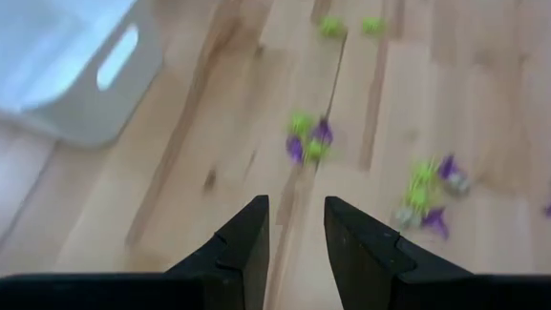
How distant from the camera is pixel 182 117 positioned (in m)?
0.281

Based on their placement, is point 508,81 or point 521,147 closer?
point 521,147

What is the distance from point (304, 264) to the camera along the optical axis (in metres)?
0.231

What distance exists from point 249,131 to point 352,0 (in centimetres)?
20.1

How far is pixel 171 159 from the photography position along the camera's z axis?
0.864ft

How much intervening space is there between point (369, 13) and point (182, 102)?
223 millimetres

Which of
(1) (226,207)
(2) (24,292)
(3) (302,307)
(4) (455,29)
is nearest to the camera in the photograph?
(2) (24,292)

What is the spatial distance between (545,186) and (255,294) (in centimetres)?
29.8

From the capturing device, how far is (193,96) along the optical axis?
0.953ft

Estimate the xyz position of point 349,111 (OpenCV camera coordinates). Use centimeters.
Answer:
(6.8, -4.1, 28.7)

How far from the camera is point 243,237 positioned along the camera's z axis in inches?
2.88

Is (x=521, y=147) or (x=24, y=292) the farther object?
(x=521, y=147)

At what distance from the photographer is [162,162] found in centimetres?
26.2

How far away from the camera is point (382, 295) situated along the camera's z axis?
64 millimetres

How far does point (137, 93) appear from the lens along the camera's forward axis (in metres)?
0.279

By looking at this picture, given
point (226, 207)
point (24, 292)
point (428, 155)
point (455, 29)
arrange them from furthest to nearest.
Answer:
point (455, 29) → point (428, 155) → point (226, 207) → point (24, 292)

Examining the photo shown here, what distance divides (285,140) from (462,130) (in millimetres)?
162

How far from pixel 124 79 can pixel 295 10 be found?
19.6cm

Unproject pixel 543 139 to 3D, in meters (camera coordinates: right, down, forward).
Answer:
(0.241, -0.014, 0.279)

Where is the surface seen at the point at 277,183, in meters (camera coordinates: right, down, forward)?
(0.001, 0.024, 0.256)

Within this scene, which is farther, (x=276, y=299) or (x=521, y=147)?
(x=521, y=147)

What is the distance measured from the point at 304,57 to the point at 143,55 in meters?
0.151

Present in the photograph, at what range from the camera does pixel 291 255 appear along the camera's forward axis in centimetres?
23.4
